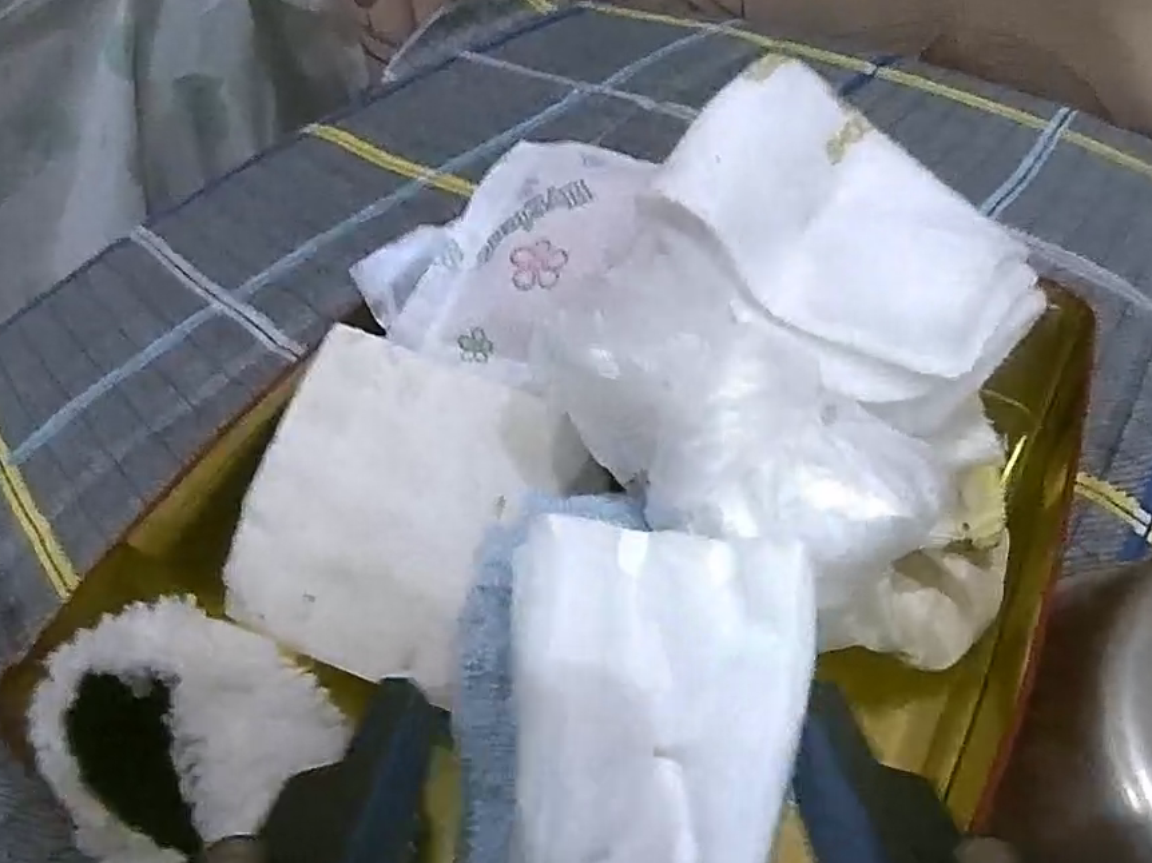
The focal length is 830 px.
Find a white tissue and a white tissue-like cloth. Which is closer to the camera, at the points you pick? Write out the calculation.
White tissue: pixel (392, 464), depth ~ 16.6 cm
White tissue-like cloth: pixel (666, 656), depth ~ 12.0 cm
Depths: 12.0 < 16.6
Answer: white tissue-like cloth
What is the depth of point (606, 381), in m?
0.133
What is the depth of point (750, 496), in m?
0.129
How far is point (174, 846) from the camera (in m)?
0.105
